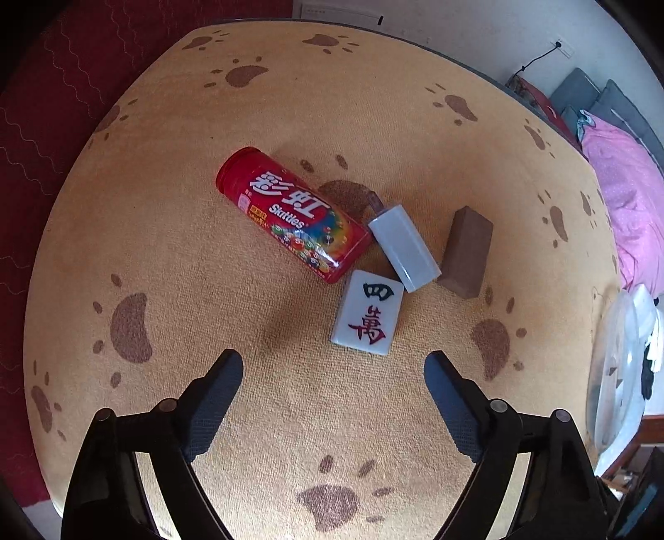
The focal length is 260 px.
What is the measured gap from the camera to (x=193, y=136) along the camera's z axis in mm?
151

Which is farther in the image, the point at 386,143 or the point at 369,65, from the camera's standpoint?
the point at 369,65

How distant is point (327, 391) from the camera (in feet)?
0.43

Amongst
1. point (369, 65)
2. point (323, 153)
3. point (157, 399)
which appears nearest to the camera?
point (157, 399)

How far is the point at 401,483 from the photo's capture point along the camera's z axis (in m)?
0.13

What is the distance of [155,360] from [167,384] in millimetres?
16

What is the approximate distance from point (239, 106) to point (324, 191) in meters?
0.11

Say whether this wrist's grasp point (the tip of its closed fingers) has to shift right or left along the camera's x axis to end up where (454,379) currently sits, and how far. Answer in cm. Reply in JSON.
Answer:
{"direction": "right", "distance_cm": 4.5}

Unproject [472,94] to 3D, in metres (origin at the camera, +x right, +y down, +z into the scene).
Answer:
(0.171, -0.228, 0.213)

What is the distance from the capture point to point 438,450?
0.437 ft

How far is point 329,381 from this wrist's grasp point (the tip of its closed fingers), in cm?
2.0

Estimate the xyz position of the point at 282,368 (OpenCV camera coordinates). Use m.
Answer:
(-0.027, 0.047, 0.131)

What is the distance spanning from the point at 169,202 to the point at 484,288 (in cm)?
22.5

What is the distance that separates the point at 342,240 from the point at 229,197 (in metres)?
0.07

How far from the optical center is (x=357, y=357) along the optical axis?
0.14 meters

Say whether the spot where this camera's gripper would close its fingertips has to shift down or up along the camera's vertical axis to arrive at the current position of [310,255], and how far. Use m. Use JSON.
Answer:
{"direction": "up", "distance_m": 0.048}

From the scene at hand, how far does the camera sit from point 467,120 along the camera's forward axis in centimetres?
19.6

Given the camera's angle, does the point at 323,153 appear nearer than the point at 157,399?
No

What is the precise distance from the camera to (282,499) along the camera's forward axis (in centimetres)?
11.3

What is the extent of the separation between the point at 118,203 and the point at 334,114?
0.18 meters

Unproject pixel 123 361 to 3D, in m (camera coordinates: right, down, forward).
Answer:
(-0.131, 0.050, 0.115)

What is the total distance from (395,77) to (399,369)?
0.27 m

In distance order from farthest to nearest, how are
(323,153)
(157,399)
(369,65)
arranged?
(369,65) > (323,153) > (157,399)

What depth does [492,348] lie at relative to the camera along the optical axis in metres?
0.15

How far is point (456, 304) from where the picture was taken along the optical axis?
154 mm

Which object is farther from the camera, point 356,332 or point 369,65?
point 369,65

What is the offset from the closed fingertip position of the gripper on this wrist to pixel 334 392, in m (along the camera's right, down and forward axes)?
(0.001, 0.027, 0.002)
